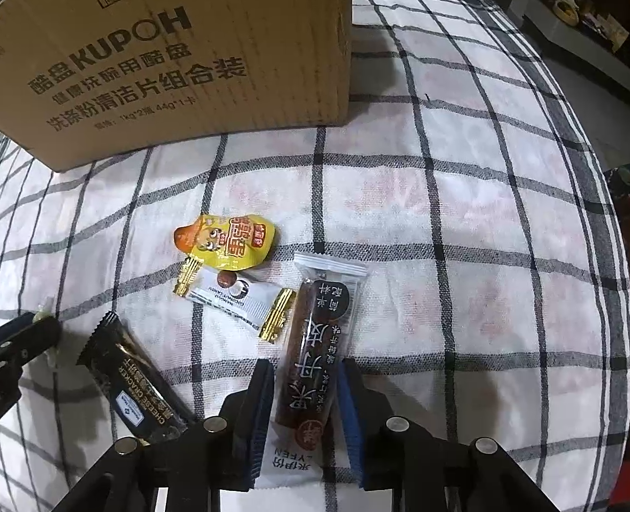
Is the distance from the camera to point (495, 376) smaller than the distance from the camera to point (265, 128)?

Yep

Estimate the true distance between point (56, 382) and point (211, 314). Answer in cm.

13.1 cm

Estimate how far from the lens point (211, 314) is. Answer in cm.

13.9 cm

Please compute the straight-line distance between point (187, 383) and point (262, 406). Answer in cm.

6.1 cm

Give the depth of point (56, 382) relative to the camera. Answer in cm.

13.1 cm

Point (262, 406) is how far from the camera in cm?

9.0 cm

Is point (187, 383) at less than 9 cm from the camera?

Nope

